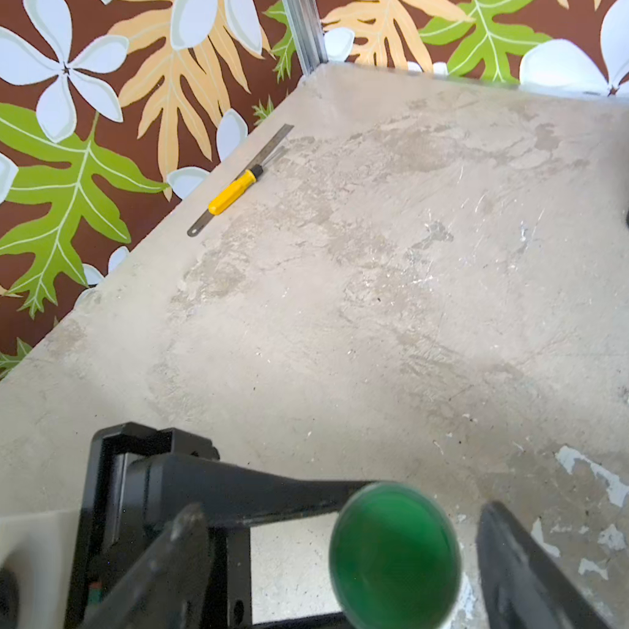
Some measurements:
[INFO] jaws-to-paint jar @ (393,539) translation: 1.3 cm to the right, then 0.9 cm down, then 0.4 cm forward
